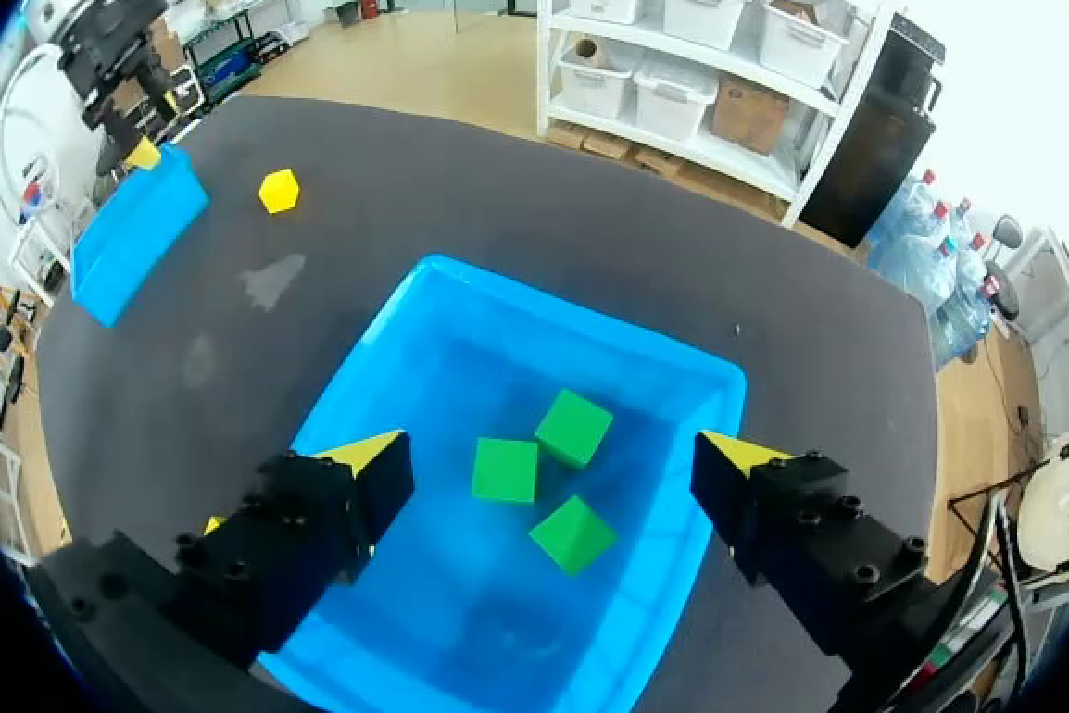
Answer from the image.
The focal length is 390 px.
Question: In which direction, leftward or rightward from the camera, would a sideways sweep of the green cube at pixel (573, 428) bring it into contact with the yellow cube at pixel (280, 187)?
a: leftward
b: rightward
Answer: a

Question: Dragging the mouse pointer from the green cube at pixel (573, 428) to the yellow cube at pixel (280, 187) in this image, which way would it move, right or left?
a: left
b: right
Answer: a

Question: If the camera focused exactly on the yellow cube at pixel (280, 187), would the green cube at pixel (573, 428) be blurred because it lies behind the focus or in front of the focus?
a: in front of the focus
b: behind the focus
Answer: a

Question: Does the green cube at pixel (573, 428) fall short of being as close to the camera as the yellow cube at pixel (280, 187)?
a: yes
b: no
Answer: b

